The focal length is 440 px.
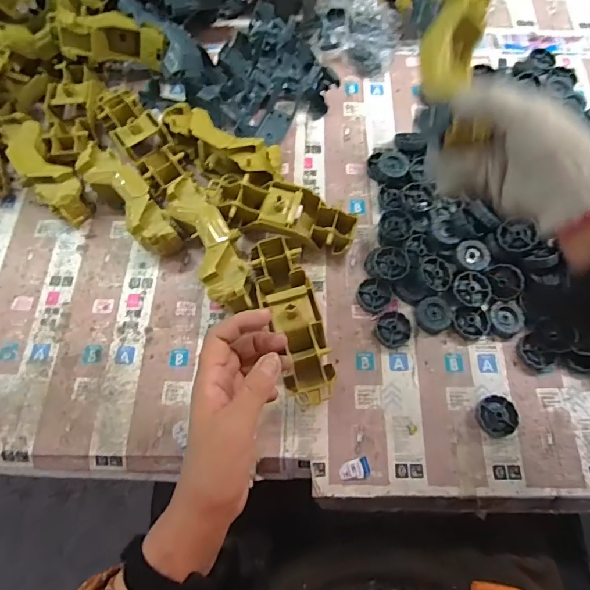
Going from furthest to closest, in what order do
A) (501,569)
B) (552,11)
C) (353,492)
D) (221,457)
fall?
(552,11), (501,569), (353,492), (221,457)

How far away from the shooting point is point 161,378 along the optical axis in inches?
18.61

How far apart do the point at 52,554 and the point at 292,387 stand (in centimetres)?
99.2

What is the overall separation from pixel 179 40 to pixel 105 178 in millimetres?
207

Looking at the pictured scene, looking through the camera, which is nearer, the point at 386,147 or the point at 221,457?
the point at 221,457

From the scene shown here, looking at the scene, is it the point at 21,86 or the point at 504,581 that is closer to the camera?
the point at 504,581

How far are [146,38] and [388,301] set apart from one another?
466mm

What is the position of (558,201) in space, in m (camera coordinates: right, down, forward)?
(0.200, -0.072, 0.329)

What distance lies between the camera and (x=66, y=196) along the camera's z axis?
494mm

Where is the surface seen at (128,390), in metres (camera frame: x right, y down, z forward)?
(-0.177, 0.099, 0.472)

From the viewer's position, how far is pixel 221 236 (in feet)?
1.510

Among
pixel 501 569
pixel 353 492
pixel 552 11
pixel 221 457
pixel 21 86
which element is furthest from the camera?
pixel 552 11

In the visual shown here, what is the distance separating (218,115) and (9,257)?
1.038 feet

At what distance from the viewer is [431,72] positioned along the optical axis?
398 millimetres

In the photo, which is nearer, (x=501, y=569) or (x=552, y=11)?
(x=501, y=569)

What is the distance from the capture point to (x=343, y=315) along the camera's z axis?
1.614ft

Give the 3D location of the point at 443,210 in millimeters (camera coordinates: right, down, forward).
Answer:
(182, -106, 532)

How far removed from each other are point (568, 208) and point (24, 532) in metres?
1.315

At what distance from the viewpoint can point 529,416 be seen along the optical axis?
18.13 inches

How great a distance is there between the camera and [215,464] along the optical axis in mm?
307

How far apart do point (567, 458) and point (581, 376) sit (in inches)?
3.38

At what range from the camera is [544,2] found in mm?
658

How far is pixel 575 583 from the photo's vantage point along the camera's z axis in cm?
51.6
